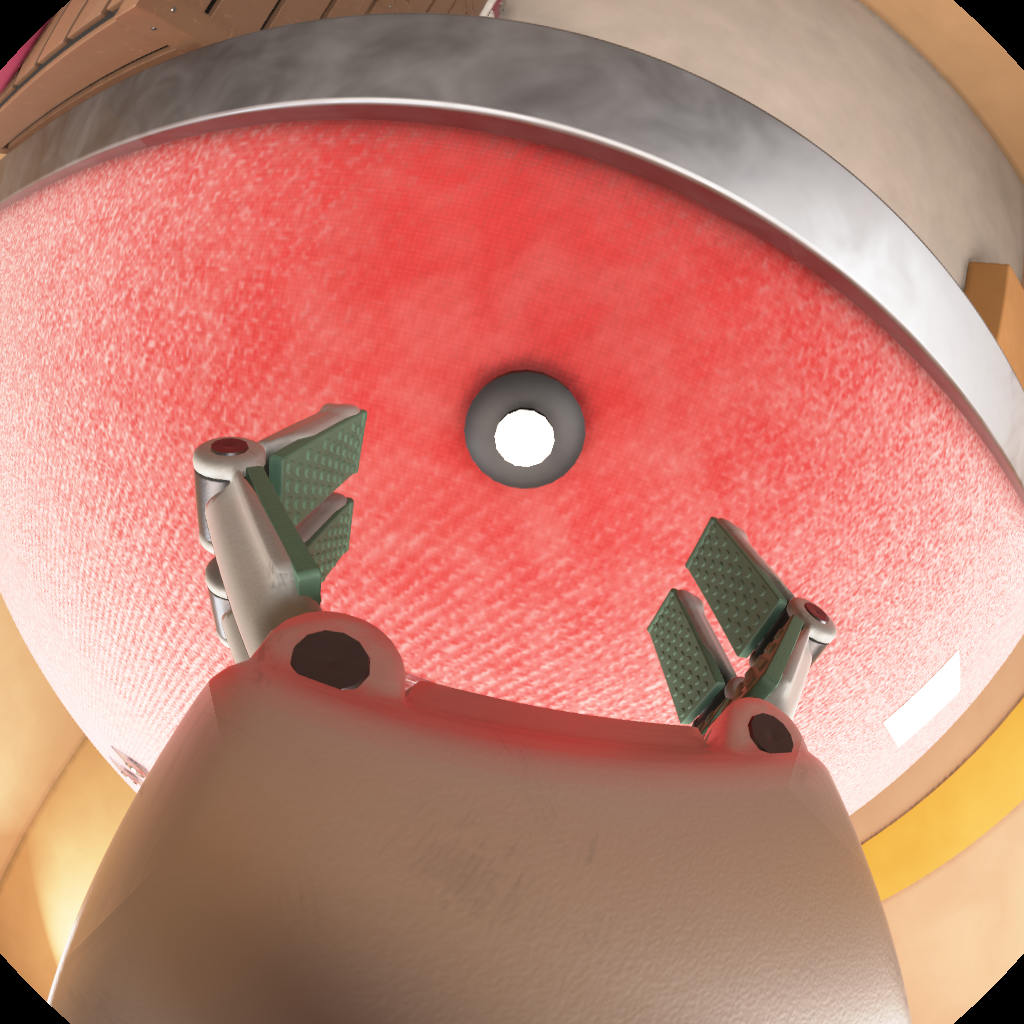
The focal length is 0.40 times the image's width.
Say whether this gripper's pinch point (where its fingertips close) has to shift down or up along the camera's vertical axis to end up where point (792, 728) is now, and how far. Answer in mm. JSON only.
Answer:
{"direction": "down", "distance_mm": 25}

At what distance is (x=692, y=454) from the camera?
246 millimetres

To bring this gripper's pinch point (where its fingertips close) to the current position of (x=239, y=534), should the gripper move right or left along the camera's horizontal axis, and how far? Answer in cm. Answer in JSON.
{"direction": "left", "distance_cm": 4.7}

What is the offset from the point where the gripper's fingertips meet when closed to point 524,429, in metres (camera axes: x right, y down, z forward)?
(0.002, -0.051, 0.087)

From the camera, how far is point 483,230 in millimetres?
193

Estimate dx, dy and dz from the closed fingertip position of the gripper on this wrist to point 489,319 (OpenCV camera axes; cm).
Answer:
(-1.7, -11.8, 8.7)

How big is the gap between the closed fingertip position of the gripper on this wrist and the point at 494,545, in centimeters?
15.3

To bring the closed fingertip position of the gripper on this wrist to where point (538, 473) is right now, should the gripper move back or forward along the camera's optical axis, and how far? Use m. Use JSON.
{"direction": "forward", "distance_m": 0.106}

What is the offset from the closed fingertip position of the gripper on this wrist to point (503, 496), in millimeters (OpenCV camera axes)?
(-10, -17, 135)

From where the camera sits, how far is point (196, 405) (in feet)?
0.788

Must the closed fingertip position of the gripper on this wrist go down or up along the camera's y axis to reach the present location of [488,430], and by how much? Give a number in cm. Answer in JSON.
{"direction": "up", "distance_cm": 5.3}

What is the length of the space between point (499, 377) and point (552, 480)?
0.068 metres

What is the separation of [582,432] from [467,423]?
0.066 meters

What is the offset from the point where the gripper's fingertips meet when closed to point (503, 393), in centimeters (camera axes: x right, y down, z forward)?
(-0.9, -7.1, 8.7)

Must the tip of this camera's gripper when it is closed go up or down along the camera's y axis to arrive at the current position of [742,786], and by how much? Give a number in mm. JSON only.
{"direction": "down", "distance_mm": 23}

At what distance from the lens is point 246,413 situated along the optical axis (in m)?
0.243

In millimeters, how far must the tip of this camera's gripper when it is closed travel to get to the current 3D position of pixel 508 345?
140

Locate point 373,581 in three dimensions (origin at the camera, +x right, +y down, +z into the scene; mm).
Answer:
(-107, 54, 299)

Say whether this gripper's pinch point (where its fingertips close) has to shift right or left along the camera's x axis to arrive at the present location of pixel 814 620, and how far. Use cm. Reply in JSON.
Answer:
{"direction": "right", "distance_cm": 6.8}

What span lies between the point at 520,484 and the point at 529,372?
66 millimetres
